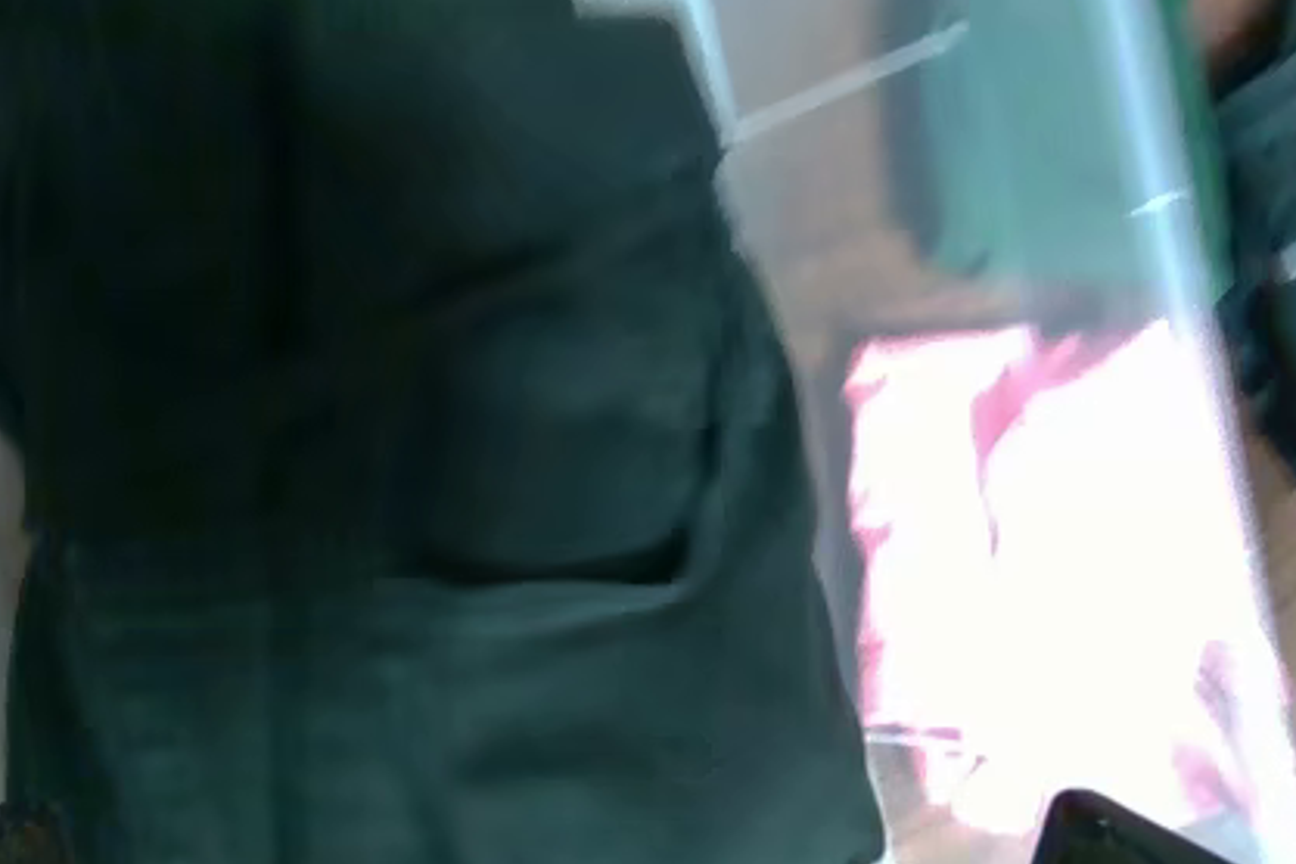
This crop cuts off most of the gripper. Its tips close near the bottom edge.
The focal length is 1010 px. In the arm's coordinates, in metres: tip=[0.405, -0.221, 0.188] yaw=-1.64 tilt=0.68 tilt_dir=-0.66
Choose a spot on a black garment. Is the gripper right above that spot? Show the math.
Black garment: at (284, 194)
Where the gripper would land: (251, 687)
Offset right in the image: about 0.003 m
Offset up in the image: about 0.121 m
Image right, in the arm's axes = (cos(yaw), sin(yaw)) = (cos(-1.64), sin(-1.64)) = (-0.069, -0.998)
Image up, in the arm's axes = (-sin(yaw), cos(yaw)) = (0.998, -0.069)
Move = offset right * image right + offset up * image up = 0.003 * (-0.069, -0.998) + 0.121 * (0.998, -0.069) = (0.121, -0.011) m
Target = tip + move = (0.405, -0.221) + (0.121, -0.011) = (0.526, -0.232) m
Length of the move = sqrt(0.121^2 + (-0.011)^2) = 0.121 m
Lined up (within 0.02 m)? 0.121 >= 0.02, so no
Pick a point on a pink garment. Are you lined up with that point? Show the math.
Pink garment: at (1064, 641)
Where the gripper would land: (251, 687)
Offset right in the image: about 0.268 m
Offset up in the image: about 0.008 m
Image right, in the arm's axes = (cos(yaw), sin(yaw)) = (cos(-1.64), sin(-1.64)) = (-0.069, -0.998)
Image up, in the arm's axes = (-sin(yaw), cos(yaw)) = (0.998, -0.069)
Move = offset right * image right + offset up * image up = 0.268 * (-0.069, -0.998) + 0.008 * (0.998, -0.069) = (-0.011, -0.268) m
Target = tip + move = (0.405, -0.221) + (-0.011, -0.268) = (0.394, -0.489) m
Length of the move = sqrt((-0.011)^2 + (-0.268)^2) = 0.268 m
Lined up (within 0.02 m)? 0.268 >= 0.02, so no
